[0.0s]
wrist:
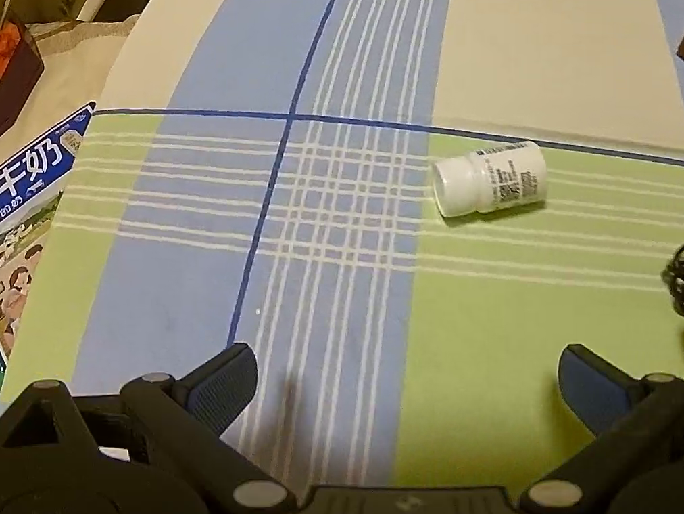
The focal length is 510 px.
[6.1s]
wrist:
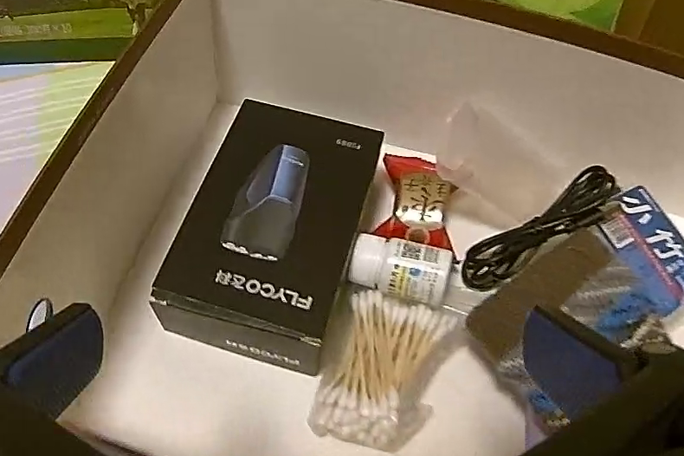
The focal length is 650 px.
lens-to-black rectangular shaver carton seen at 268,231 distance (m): 0.30
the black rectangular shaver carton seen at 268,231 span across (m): 0.08
